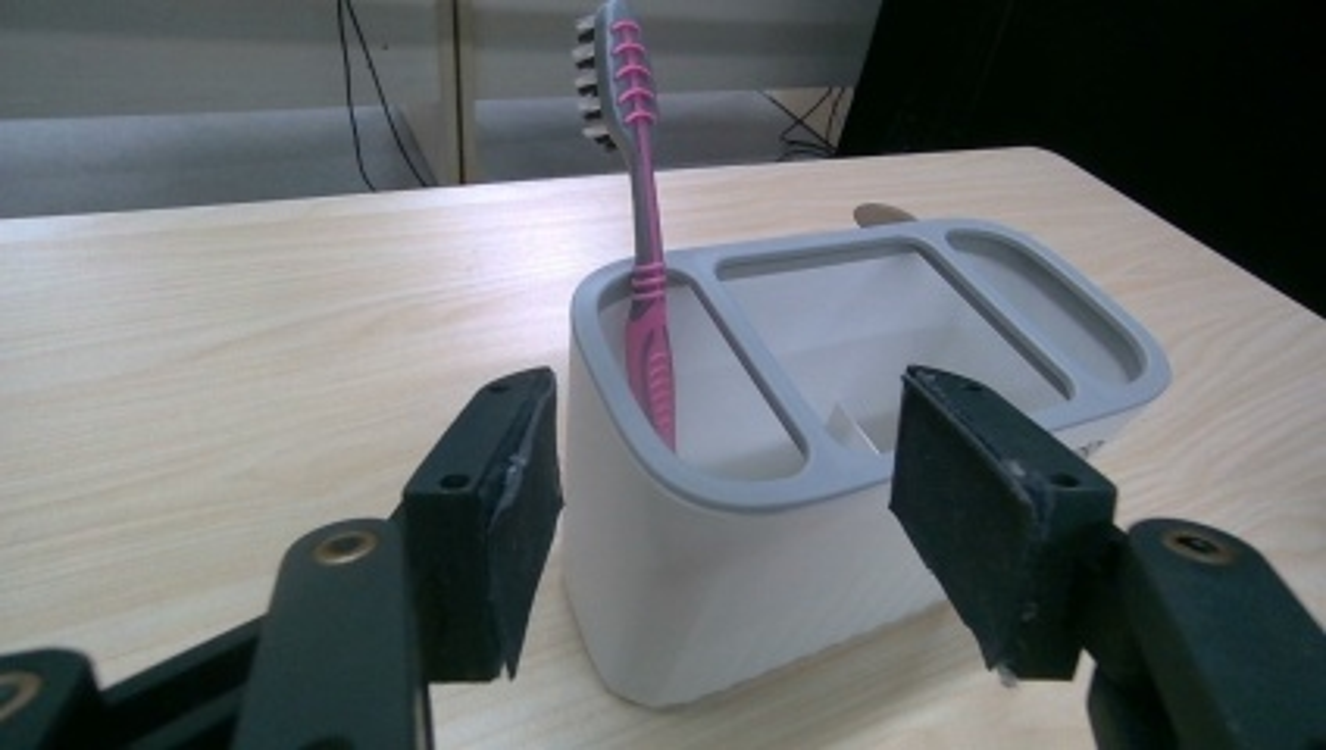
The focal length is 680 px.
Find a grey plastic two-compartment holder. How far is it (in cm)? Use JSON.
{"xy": [739, 554], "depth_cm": 13.4}
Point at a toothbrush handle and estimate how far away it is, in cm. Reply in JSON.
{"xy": [645, 323], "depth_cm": 16.4}
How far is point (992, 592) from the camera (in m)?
0.076
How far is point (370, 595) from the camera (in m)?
0.060
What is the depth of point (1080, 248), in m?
0.460
